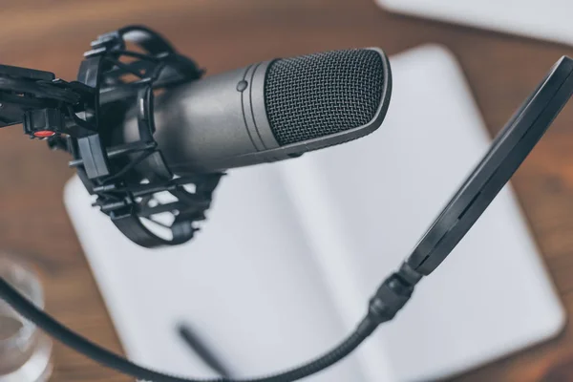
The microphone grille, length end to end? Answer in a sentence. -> End to end, the microphone grille spans about 6.7 centimetres.
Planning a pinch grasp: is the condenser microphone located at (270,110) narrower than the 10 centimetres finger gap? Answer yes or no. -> yes
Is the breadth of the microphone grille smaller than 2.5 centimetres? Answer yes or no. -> no
